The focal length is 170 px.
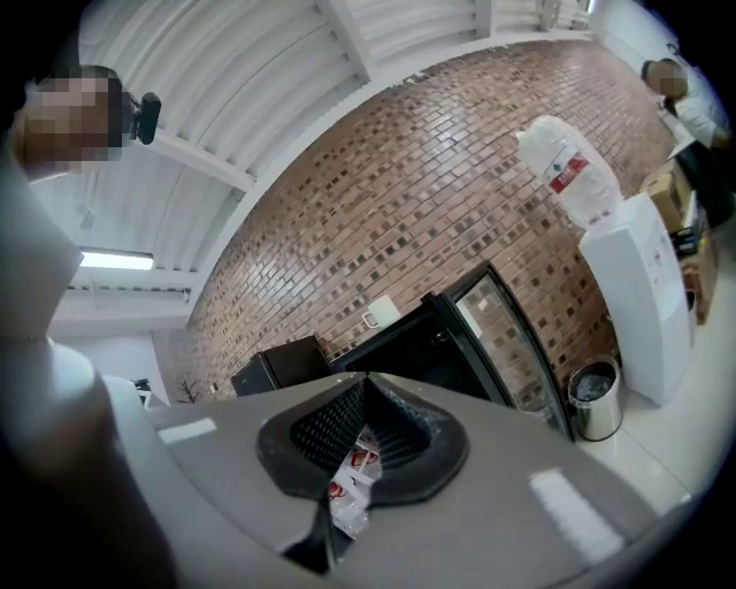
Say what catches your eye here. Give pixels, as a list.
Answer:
- fridge (426, 344)

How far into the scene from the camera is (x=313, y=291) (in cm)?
101.2

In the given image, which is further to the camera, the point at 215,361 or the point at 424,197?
the point at 215,361

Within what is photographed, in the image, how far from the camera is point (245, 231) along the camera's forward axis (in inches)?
50.29

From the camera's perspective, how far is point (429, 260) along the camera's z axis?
2.602 ft

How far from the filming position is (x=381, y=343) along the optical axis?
462 mm

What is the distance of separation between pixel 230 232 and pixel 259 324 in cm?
97.0

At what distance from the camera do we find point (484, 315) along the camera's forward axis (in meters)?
0.47

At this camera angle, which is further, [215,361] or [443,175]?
[215,361]

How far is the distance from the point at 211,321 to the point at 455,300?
2.26 m

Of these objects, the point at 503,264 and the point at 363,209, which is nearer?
the point at 503,264

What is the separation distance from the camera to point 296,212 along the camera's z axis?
1.08 metres

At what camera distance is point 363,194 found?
2.991ft

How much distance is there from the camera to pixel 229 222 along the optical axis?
54.52 inches

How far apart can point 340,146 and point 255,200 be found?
0.85m

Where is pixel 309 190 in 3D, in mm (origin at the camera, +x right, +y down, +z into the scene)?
(-398, -677, 1044)

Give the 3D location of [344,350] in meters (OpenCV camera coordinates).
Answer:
(-0.138, 0.334, 0.940)

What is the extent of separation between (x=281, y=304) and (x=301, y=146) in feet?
4.06
